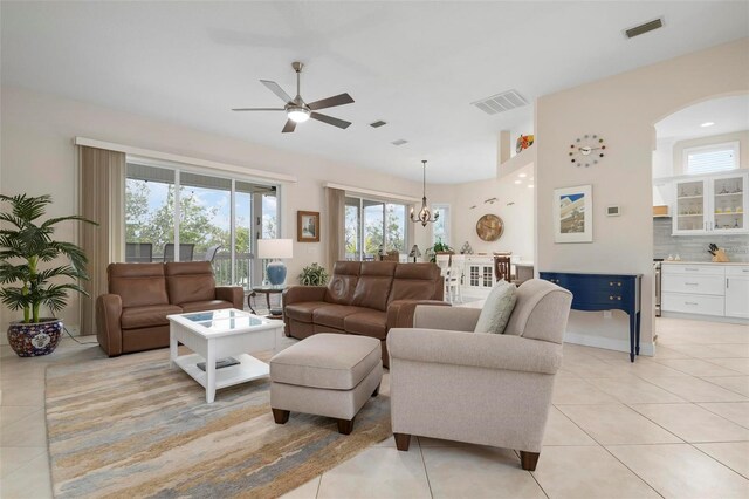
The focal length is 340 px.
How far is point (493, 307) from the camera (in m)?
1.77
